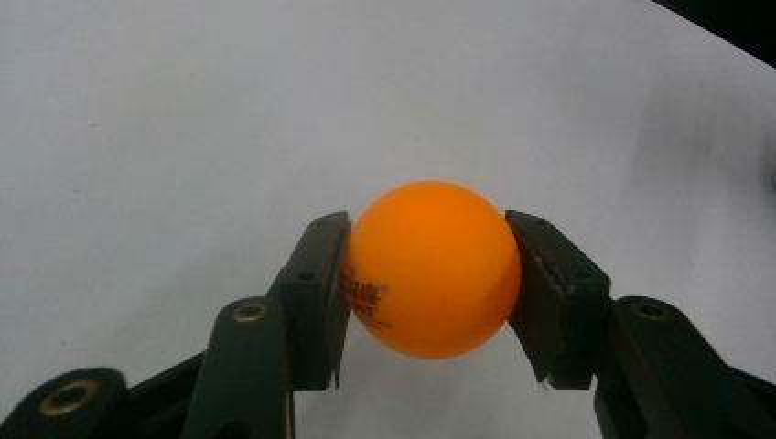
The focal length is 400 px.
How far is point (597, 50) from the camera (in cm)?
27.6
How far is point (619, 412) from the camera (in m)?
0.065
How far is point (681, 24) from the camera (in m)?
0.330
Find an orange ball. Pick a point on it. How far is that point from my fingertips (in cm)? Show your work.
Where the fingertips would meet: pixel (424, 242), depth ≈ 11.2 cm
Orange ball: pixel (432, 260), depth ≈ 6.2 cm
Ahead = object depth − fingertip depth = 6.2 − 11.2 = -5.0 cm
Right of the fingertips ≈ -0.3 cm
Down from the fingertips ≈ 0.0 cm
Straight-line distance = √(ahead² + right² + down²) = √((-5.0)² + (-0.3)² + 0.0²) = 5.0 cm
